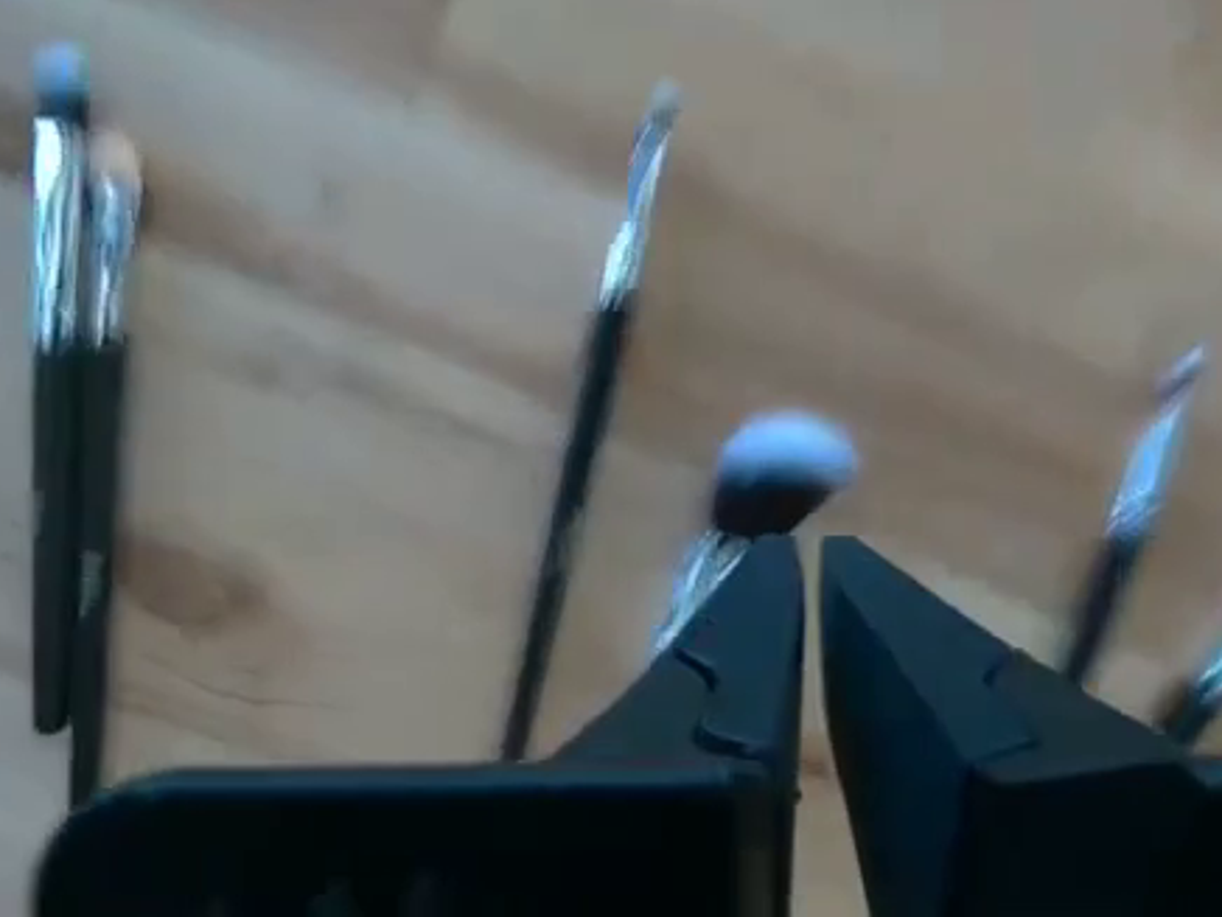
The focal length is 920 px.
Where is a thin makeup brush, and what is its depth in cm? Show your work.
Position in the image: (60, 71)
Opposite edges: (44, 730), (62, 46)
Size in the image = √((62 - 44)² + (730 - 46)²) = 684 px
Physical size ≈ 13.4 cm
Distance = focal length × physical size / size in the image = 920 × 13.4 / 684 = 18.0 cm
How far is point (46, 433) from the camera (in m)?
0.175
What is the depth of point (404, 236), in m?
0.177
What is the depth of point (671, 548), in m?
0.188
